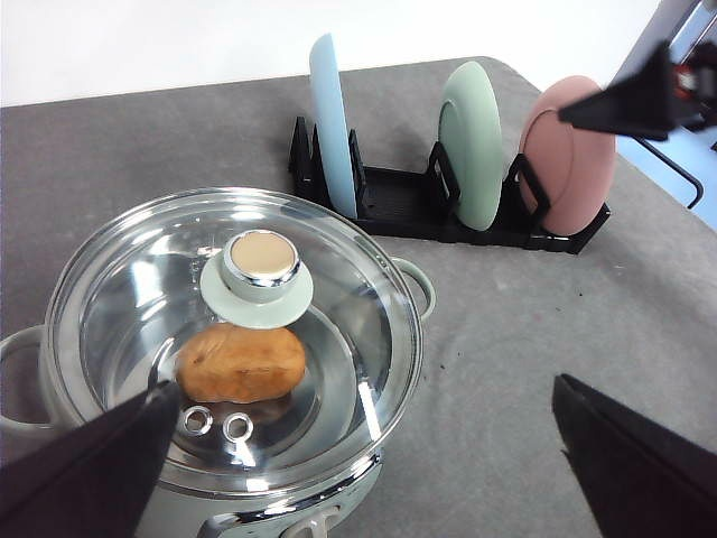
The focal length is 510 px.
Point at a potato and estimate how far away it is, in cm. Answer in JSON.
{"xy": [230, 363], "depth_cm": 36.5}
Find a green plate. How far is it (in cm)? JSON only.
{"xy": [468, 123], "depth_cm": 54.8}
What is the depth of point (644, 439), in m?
0.093
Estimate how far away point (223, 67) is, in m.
0.762
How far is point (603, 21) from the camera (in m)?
1.266
